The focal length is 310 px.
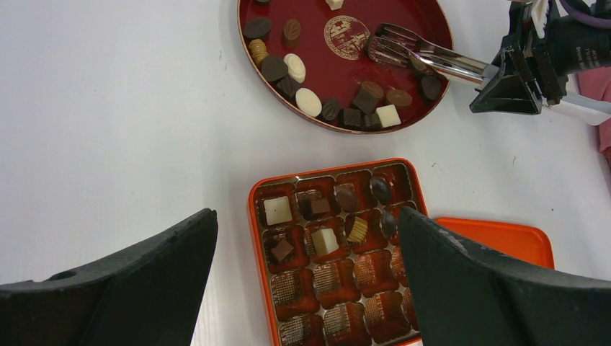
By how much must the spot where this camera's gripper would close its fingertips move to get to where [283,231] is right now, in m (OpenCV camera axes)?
(-0.026, 0.040, 0.171)

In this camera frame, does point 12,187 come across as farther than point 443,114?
No

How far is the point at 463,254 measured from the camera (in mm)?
88

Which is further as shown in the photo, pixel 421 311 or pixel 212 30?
pixel 212 30

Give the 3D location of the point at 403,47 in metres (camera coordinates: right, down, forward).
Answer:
(0.123, -0.165, 0.408)

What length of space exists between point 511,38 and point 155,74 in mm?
380

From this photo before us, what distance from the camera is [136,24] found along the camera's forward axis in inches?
14.40

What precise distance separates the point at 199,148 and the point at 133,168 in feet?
0.228

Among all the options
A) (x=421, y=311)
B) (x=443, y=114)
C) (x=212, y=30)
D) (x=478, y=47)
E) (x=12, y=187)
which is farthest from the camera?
(x=478, y=47)

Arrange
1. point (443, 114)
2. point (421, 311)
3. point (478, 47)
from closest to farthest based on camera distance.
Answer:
point (421, 311)
point (443, 114)
point (478, 47)

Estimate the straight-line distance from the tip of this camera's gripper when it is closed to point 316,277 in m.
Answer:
0.200

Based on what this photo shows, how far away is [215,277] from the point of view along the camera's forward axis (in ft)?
1.051

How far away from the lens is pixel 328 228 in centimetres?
33.2

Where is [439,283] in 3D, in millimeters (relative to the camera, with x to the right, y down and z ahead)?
(42, 36, 100)

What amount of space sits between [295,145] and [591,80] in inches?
20.03

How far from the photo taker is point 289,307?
313 millimetres

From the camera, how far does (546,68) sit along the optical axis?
0.301 meters

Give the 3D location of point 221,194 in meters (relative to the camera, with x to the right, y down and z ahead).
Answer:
(-0.098, 0.022, 0.342)

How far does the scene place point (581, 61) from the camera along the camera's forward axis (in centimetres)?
29.1

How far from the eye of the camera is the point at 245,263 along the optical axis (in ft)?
1.086

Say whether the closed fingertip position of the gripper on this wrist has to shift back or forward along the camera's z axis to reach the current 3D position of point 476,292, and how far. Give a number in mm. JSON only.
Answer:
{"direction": "back", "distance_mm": 71}

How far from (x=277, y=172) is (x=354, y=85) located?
15.8 cm

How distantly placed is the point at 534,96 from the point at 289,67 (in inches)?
10.85

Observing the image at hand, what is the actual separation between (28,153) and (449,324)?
39.3 centimetres

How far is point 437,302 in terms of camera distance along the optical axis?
10.2 centimetres

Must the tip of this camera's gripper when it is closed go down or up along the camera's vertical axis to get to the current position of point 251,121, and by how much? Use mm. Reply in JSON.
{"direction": "up", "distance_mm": 81}

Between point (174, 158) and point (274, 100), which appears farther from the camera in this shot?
point (274, 100)
